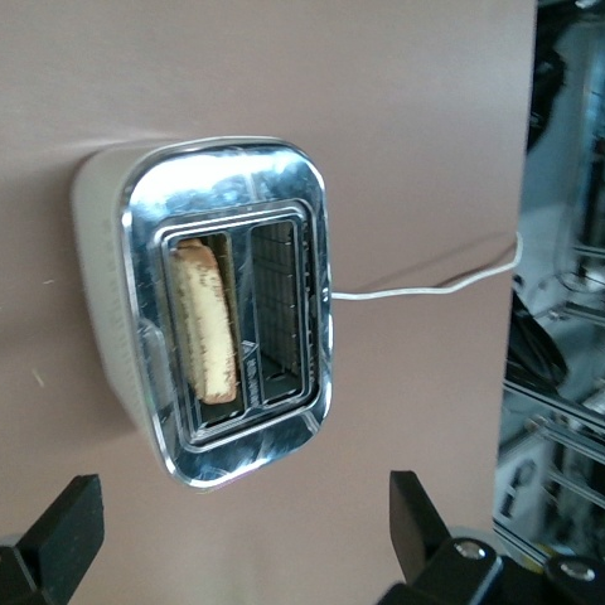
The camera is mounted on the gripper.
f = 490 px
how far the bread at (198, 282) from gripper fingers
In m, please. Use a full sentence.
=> The bread is located 0.161 meters from the end effector's fingertips.
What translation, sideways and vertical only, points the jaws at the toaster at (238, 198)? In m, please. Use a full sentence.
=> Getting the TCP in line with the toaster takes 0.013 meters left and 0.109 meters up.
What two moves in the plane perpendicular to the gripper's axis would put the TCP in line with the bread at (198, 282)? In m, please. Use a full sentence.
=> The alignment correction needed for the bread at (198, 282) in the gripper frame is 0.038 meters left and 0.057 meters up.
